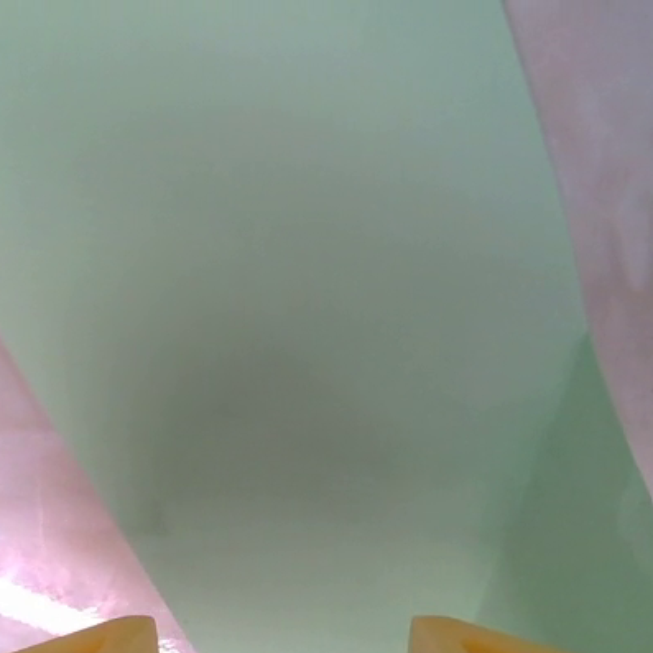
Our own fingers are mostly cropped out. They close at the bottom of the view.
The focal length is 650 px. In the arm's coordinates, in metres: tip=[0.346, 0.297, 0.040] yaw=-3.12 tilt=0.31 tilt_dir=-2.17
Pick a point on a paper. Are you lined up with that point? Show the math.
Paper: at (257, 234)
Going straight down, the gripper lands at: (254, 555)
Error right in the picture: about 0.000 m
Error up in the picture: about 0.059 m
Picture right, in the arm's axes = (cos(yaw), sin(yaw)) = (cos(-3.12), sin(-3.12)) = (-1.000, -0.022)
Picture up, in the arm's axes = (-sin(yaw), cos(yaw)) = (0.022, -1.000)
Move = error right * picture right + error up * picture up = 0.000 * (-1.000, -0.022) + 0.059 * (0.022, -1.000) = (0.001, -0.059) m
Target = tip + move = (0.346, 0.297) + (0.001, -0.059) = (0.347, 0.238) m
Length of the move = sqrt(0.001^2 + (-0.059)^2) = 0.059 m
Lined up (within 0.02 m)? 0.059 >= 0.02, so no
